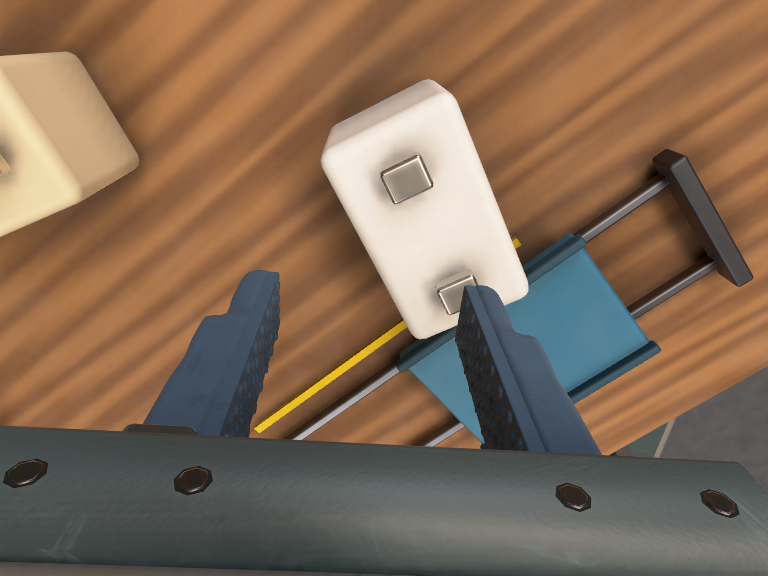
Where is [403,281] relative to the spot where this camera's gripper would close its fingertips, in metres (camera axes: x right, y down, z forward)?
(0.013, -0.009, 0.068)

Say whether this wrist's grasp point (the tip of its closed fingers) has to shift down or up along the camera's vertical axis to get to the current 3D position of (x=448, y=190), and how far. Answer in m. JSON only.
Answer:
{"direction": "up", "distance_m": 0.046}

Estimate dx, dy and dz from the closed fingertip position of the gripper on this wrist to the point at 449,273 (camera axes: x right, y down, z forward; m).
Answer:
(0.033, -0.012, 0.067)

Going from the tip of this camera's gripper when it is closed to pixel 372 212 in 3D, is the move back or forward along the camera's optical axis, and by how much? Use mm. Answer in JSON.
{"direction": "forward", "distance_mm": 54}

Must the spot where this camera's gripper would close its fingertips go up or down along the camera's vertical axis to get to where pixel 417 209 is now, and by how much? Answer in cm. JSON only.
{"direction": "up", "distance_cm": 3.8}

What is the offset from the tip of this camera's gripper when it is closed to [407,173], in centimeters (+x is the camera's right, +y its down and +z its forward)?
(1.3, -5.0, 3.6)

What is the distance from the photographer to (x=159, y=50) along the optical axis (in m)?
0.25

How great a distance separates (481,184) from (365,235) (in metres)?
0.05

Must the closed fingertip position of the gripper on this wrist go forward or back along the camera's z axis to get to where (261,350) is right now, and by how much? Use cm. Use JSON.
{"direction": "back", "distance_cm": 3.0}

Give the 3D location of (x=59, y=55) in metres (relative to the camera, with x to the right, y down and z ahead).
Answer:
(-0.146, -0.105, 0.234)

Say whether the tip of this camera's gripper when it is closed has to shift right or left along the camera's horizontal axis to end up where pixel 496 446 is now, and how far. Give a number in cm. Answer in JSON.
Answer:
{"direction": "right", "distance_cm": 2.9}

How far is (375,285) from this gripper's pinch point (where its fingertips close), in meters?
0.15

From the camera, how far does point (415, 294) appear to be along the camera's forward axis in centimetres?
23.5

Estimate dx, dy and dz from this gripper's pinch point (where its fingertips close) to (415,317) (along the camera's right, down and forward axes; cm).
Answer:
(1.9, 0.8, 7.7)

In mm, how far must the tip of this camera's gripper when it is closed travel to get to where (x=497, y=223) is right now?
85

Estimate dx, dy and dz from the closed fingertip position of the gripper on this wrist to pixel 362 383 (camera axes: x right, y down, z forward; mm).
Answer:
(-10, 56, 172)

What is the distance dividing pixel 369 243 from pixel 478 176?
0.05m

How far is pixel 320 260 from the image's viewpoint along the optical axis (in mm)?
302

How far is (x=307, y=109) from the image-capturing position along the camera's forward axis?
26.5 centimetres

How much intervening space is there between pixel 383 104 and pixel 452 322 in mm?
108
